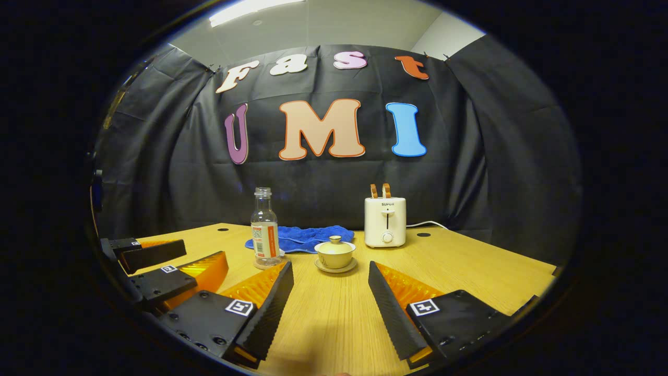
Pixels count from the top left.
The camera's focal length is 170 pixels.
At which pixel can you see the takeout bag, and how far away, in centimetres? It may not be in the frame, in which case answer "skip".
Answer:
skip
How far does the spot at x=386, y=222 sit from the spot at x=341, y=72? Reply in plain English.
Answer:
The distance from the spot at x=341, y=72 to the spot at x=386, y=222 is 84.2 centimetres.
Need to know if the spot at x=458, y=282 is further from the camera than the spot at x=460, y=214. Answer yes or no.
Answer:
No
